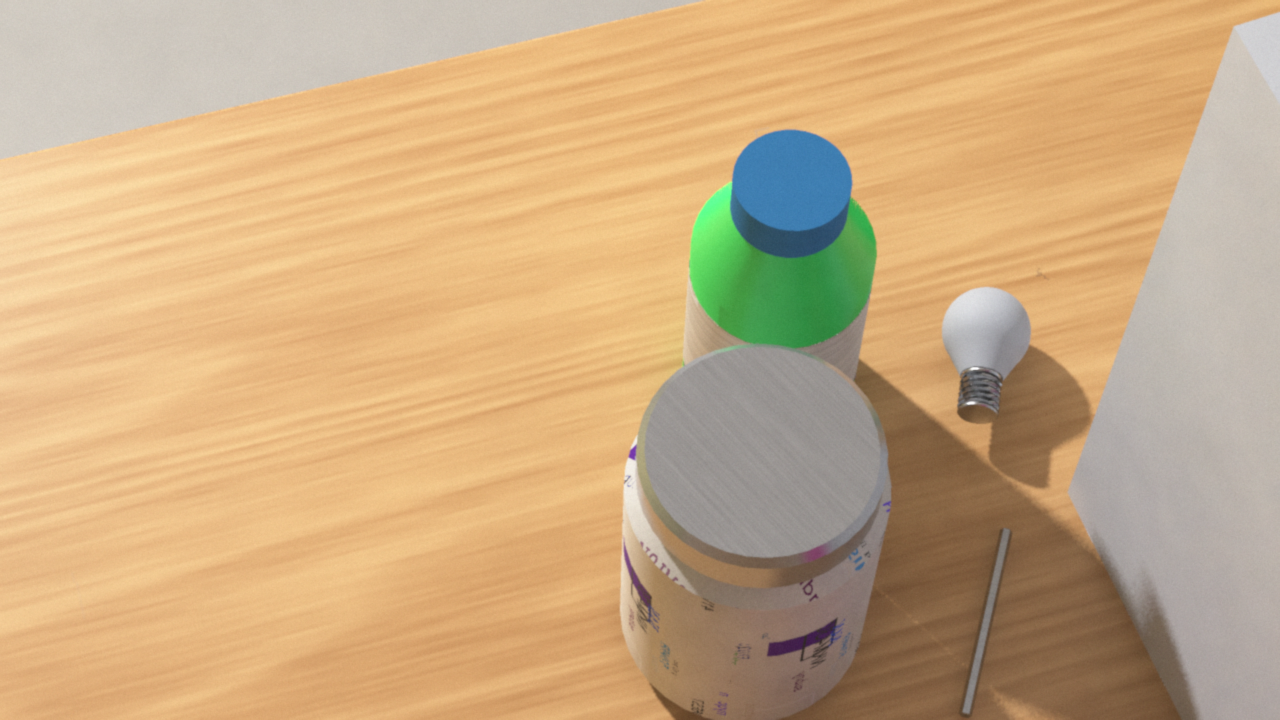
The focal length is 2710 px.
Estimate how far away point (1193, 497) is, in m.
0.665
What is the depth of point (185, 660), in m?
0.727
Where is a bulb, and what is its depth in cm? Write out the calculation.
Pixel: (984, 348)
Endpoints: (958, 396), (1003, 291)
Span in pixels = √((1003 - 958)² + (396 - 291)²) = 114 px
Actual span ≈ 3.3 cm
Depth = focal length × actual span / span in pixels = 2710 × 3.3 / 114 = 78.4 cm
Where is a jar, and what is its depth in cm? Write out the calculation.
Pixel: (752, 531)
Endpoints: (623, 528), (883, 536)
Span in pixels = √((883 - 623)² + (536 - 528)²) = 260 px
Actual span ≈ 6.3 cm
Depth = focal length × actual span / span in pixels = 2710 × 6.3 / 260 = 65.7 cm
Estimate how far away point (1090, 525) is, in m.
0.745
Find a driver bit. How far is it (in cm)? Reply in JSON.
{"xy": [985, 623], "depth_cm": 73.3}
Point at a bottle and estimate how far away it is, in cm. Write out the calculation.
Pixel: (782, 255)
Endpoints: (691, 244), (875, 259)
Span in pixels = √((875 - 691)² + (259 - 244)²) = 185 px
Actual span ≈ 4.7 cm
Depth = focal length × actual span / span in pixels = 2710 × 4.7 / 185 = 68.8 cm
